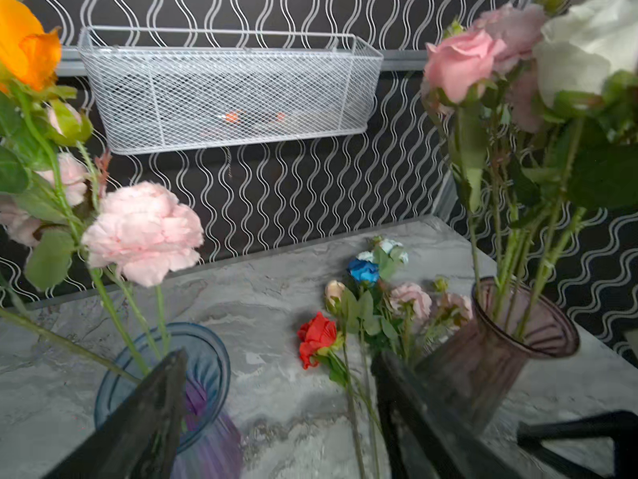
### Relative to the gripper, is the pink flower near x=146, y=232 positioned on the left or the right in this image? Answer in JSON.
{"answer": "left"}

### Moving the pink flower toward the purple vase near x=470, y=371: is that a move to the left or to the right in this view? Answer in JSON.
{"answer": "right"}

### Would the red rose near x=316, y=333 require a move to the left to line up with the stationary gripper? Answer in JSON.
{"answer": true}

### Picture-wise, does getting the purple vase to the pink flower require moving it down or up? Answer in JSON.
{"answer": "up"}

